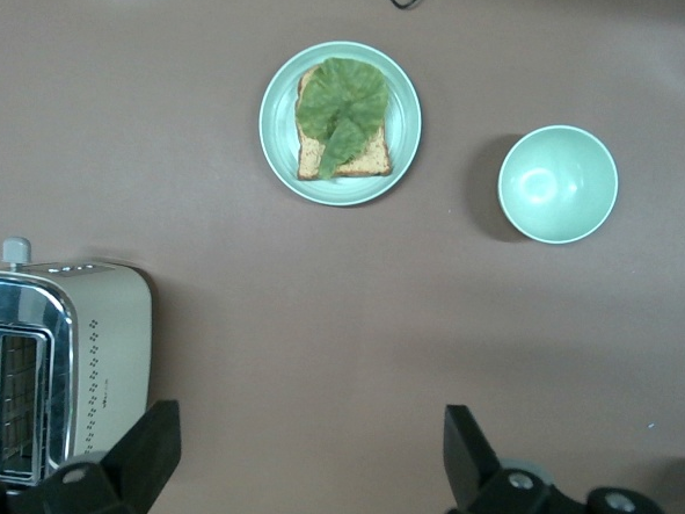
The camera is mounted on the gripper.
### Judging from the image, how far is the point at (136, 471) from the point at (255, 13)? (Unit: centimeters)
58.6 centimeters

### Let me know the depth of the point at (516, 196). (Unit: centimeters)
56.1 centimeters

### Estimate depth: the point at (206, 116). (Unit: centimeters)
58.0 centimeters

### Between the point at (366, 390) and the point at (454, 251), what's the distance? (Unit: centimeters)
21.5 centimeters

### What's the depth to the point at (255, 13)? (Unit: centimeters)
57.1 centimeters

